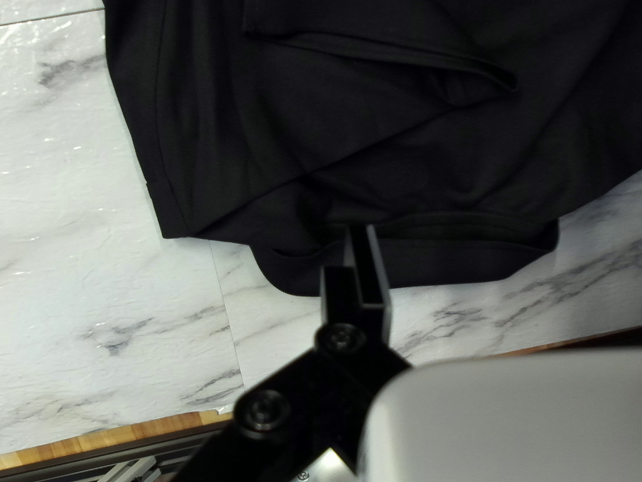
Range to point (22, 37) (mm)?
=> 266 mm
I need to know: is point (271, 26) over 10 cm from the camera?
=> Yes
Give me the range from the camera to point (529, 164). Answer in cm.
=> 32.9 cm
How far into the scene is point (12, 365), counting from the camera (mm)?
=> 339 mm
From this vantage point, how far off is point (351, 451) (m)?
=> 0.108 m
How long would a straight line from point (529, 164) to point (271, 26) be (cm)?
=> 17.7 cm
